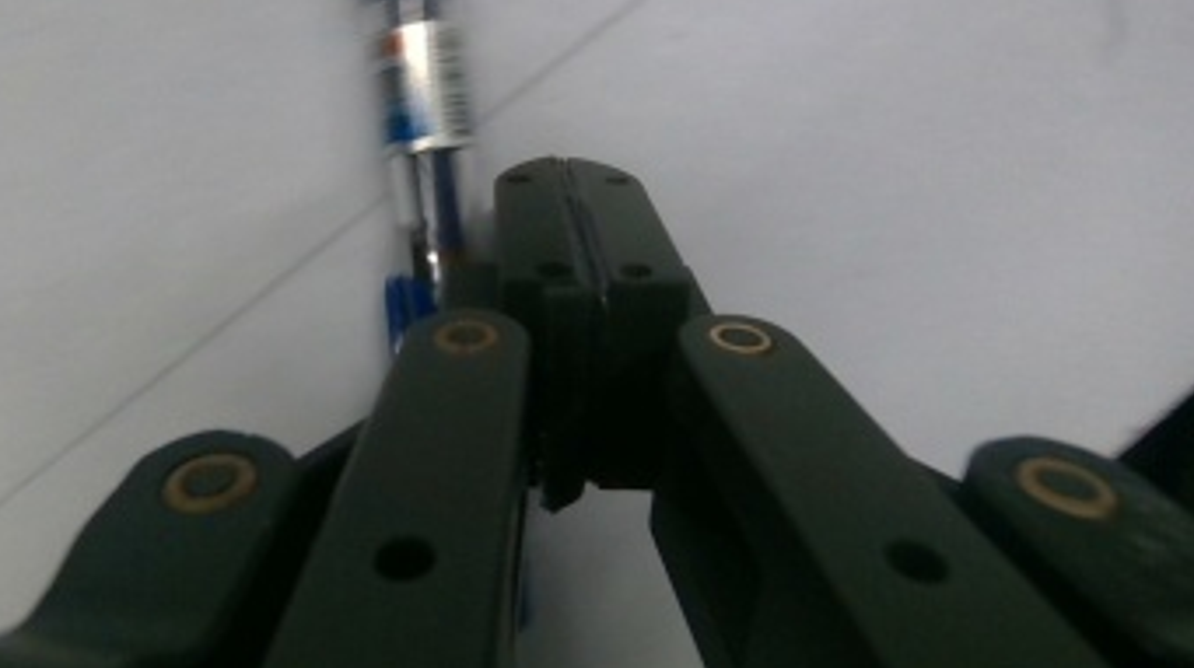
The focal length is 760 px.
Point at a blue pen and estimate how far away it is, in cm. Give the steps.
Location: (428, 117)
Edges: (383, 111), (467, 105)
Size in pixels = √((467 - 383)² + (111 - 105)²) = 84 px
Real size ≈ 1.1 cm
Distance from the camera = focal length × real size / size in pixels = 760 × 1.1 / 84 = 10.0 cm
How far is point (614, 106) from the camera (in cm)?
10.6
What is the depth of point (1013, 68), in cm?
11.5
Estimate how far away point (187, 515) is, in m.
0.058
